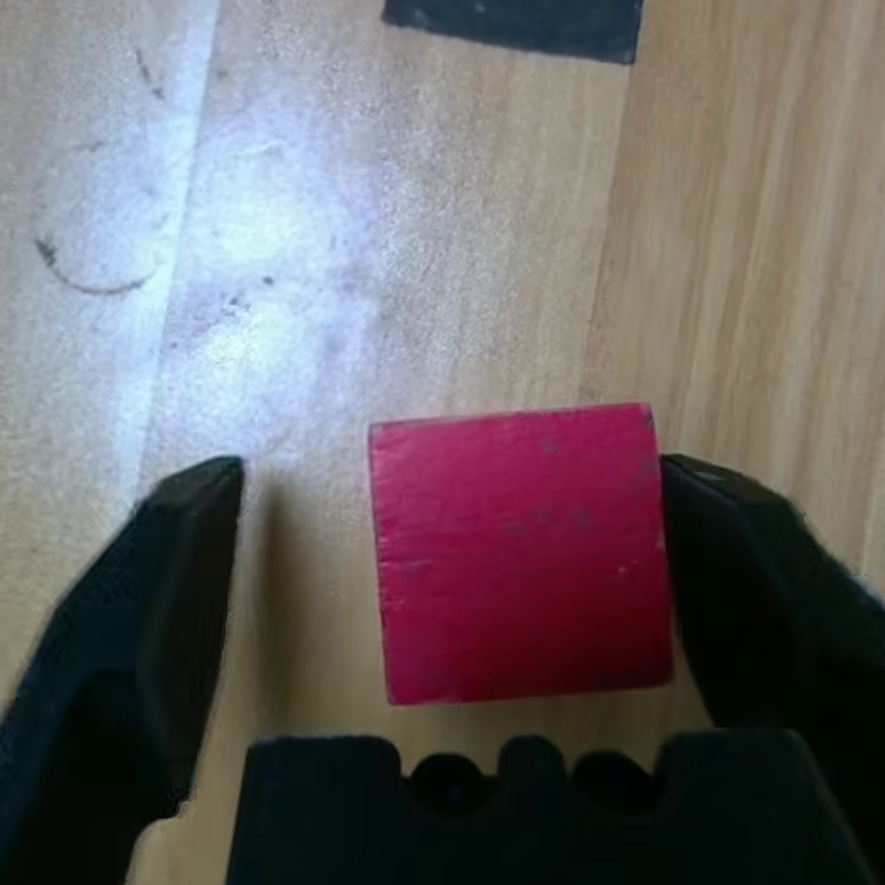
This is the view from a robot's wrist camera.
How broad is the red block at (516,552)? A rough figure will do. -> About 39 mm
